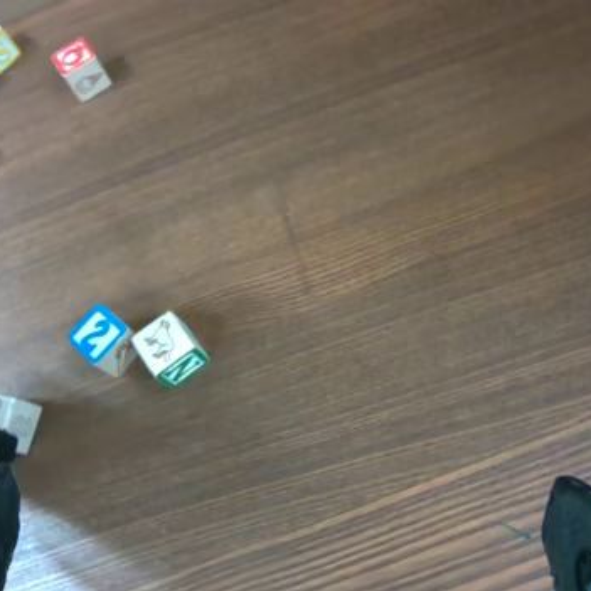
how far is the animal cube at (x=172, y=352) in front of gripper along the direction its pointing
(1) 3.6 cm (2) 6.4 cm (3) 20.2 cm (4) 11.4 cm
3
You're trying to reach the animal cube at (x=172, y=352). Move left or right?
(1) right (2) left
2
